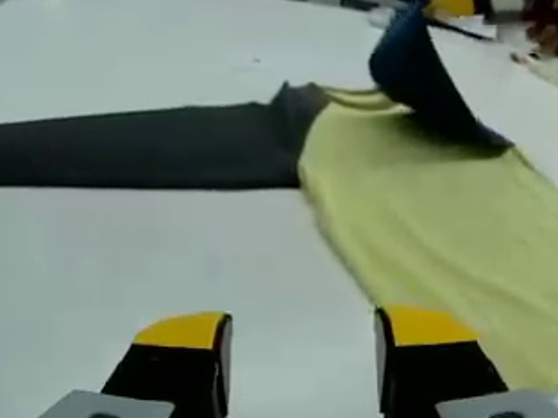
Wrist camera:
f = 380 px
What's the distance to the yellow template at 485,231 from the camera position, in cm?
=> 31 cm
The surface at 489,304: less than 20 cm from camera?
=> nope
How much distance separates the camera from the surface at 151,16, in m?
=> 0.62 m
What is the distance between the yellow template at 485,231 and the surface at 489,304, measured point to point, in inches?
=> 4 in
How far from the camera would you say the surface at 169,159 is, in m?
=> 0.30 m
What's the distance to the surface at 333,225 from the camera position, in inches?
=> 11 in
